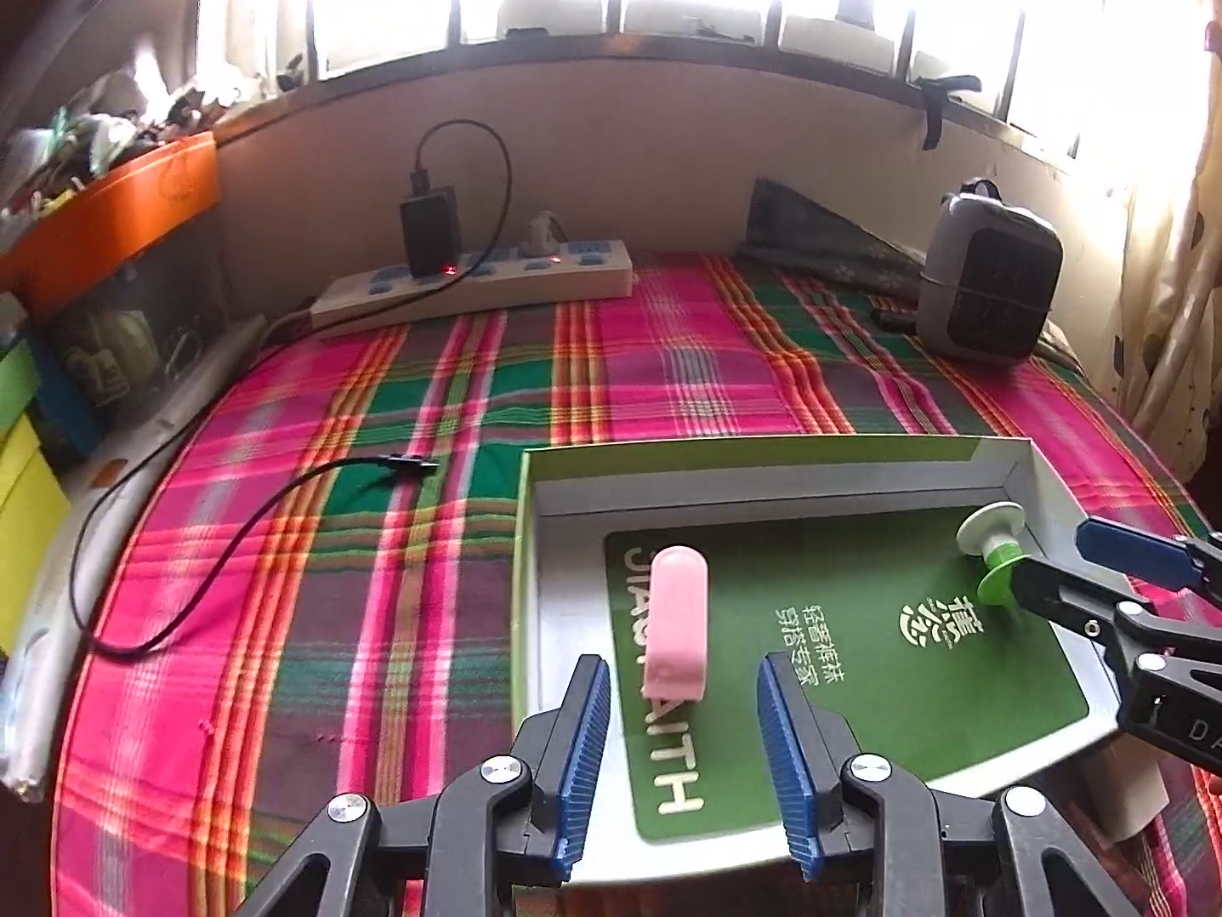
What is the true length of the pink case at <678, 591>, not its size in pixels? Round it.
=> ~2 inches.
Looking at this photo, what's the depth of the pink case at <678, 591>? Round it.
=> ~6 inches.
